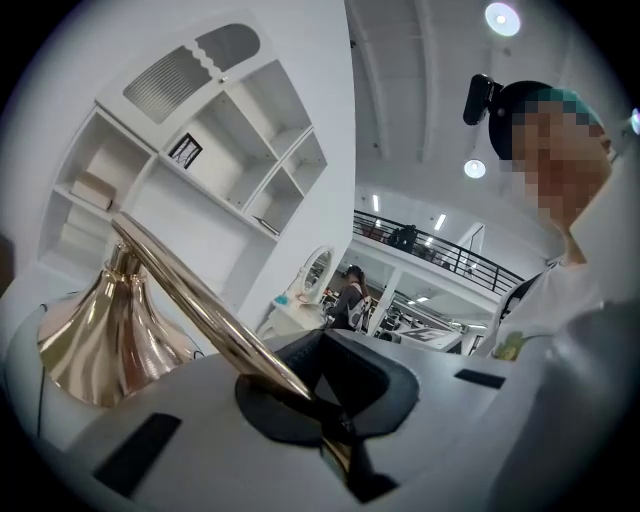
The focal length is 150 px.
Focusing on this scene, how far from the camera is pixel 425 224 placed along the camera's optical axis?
15.690ft

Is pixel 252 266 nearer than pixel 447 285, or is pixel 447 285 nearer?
pixel 252 266

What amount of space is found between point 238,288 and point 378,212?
5539 millimetres

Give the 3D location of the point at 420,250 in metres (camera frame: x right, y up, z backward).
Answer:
(2.933, 0.130, -3.982)

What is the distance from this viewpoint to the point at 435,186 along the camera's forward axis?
386.4 cm

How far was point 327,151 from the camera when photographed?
4.082ft

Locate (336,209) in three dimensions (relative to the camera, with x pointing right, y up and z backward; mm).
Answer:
(193, 562, -1814)

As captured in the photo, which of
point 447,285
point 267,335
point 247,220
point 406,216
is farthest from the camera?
point 406,216

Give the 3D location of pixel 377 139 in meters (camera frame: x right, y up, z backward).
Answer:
(1.760, 3.599, -3.865)

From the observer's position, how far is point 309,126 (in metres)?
0.70

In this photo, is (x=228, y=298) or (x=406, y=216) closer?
(x=228, y=298)

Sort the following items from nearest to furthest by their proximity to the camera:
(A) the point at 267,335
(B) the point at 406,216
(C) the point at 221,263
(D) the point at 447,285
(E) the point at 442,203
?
(C) the point at 221,263 < (A) the point at 267,335 < (D) the point at 447,285 < (E) the point at 442,203 < (B) the point at 406,216

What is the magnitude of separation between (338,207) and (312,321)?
137.1 cm

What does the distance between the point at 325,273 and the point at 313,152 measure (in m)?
1.63

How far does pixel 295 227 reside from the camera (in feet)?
4.32

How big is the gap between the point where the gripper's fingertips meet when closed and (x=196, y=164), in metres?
0.88

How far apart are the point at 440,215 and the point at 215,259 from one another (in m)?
6.07

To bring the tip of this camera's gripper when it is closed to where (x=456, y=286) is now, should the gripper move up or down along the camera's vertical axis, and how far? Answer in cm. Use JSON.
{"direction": "down", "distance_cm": 75.6}

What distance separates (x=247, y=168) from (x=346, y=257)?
4.18m

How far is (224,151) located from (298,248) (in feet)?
3.35

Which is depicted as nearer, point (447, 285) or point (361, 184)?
point (447, 285)

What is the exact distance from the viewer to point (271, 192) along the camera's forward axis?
3.151ft

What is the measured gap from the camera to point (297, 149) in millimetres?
912

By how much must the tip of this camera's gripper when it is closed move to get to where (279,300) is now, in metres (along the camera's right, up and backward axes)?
(-0.432, -0.415, -1.373)

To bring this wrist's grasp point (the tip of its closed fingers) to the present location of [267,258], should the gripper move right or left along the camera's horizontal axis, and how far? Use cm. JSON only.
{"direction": "left", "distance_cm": 32.2}

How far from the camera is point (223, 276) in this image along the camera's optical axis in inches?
35.50

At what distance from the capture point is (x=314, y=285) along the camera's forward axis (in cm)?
209.5
